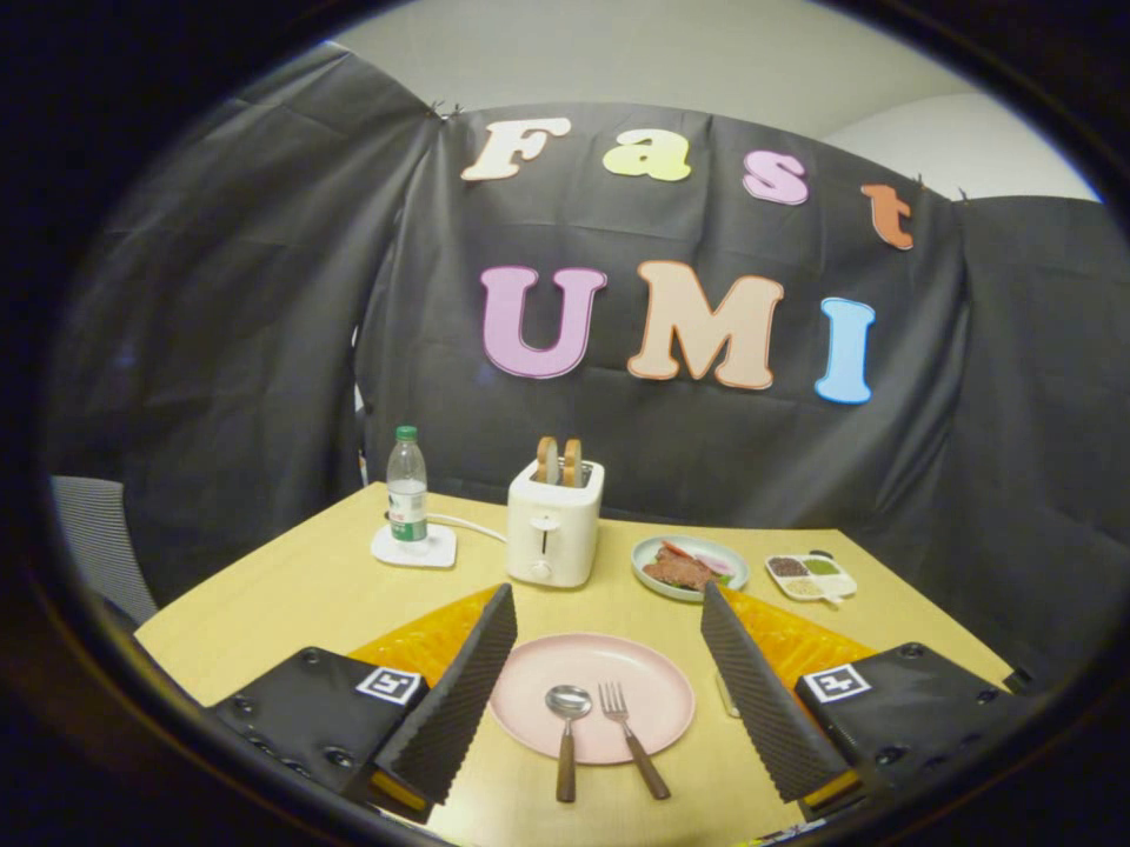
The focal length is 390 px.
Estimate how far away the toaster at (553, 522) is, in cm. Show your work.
Actual size ≈ 12.3 cm
Opposite edges: (508, 517), (597, 527)
Size in pixels = √((597 − 508)² + (527 − 517)²) = 90 px
Distance = focal length × actual size ÷ size in pixels = 390 × 12.3 ÷ 90 = 53.3 cm
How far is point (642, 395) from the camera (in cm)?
88.9
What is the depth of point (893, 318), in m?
0.813
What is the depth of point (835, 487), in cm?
89.1
